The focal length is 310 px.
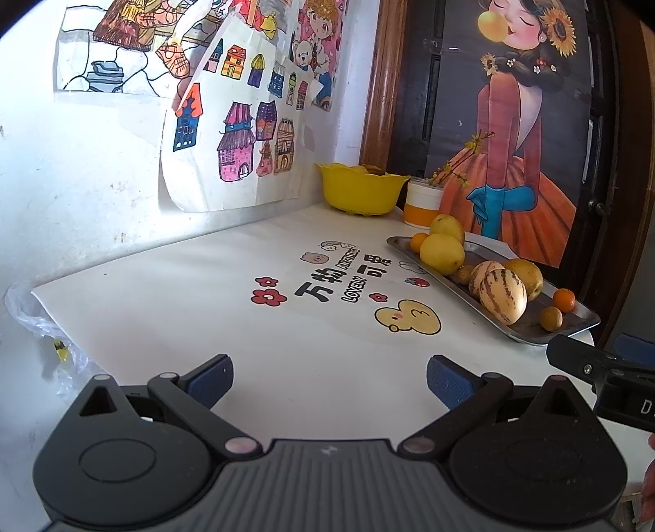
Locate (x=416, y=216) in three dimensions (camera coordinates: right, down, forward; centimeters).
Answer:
(18.8, -14.8, 63.2)

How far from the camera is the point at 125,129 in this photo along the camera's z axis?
0.666 feet

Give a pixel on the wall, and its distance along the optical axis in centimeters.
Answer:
[82, 184], 18.1 centimeters

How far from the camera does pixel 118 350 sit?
14.4 centimetres

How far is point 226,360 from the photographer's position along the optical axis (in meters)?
0.131

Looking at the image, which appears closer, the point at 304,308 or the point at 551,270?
the point at 304,308

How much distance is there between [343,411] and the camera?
154mm

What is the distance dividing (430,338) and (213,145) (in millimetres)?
324

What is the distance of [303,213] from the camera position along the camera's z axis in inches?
23.25

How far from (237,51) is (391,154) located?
0.726 meters

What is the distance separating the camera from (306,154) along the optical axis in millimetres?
591

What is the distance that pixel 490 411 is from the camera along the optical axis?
6.9 centimetres

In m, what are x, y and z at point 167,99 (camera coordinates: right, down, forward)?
(-0.165, -0.189, 0.234)

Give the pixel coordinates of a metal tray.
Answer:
[573,323]

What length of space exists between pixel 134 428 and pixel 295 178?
1.872ft

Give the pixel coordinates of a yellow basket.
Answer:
(360,190)

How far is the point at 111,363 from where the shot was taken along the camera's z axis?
13.4 centimetres

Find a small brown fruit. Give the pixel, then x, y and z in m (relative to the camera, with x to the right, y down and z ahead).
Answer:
(549, 318), at (0.231, 0.036, 0.256)

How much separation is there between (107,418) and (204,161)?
333 millimetres

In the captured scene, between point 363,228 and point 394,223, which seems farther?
point 394,223

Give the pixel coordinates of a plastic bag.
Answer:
(50,329)

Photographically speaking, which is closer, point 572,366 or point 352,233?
point 572,366
